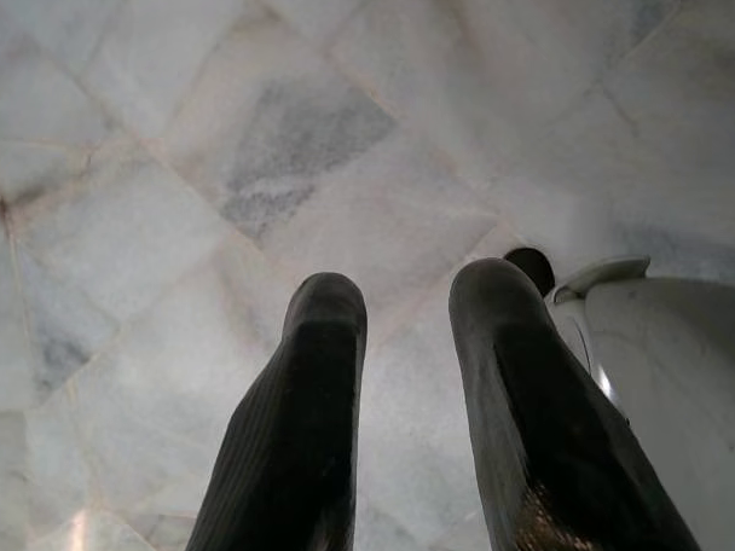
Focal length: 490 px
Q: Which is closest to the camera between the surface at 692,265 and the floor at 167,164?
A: The surface at 692,265.
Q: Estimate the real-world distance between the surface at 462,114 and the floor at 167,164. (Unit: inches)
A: Around 16.3 in.
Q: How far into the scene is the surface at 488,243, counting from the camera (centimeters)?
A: Around 63.2 cm.
